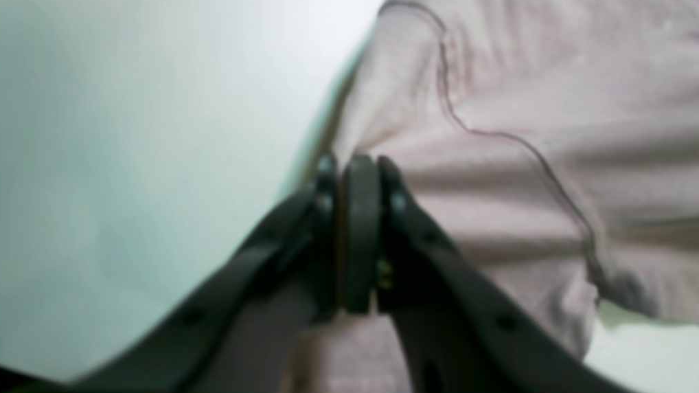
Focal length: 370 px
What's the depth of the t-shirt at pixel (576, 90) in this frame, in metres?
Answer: 0.169
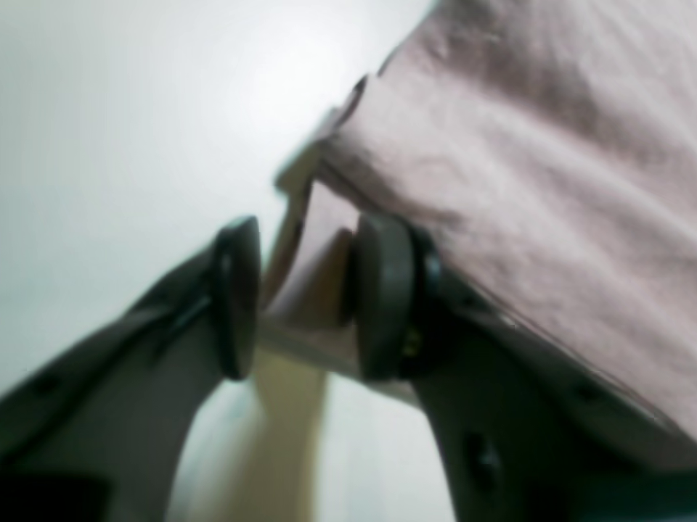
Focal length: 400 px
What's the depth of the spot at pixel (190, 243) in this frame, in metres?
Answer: 0.103
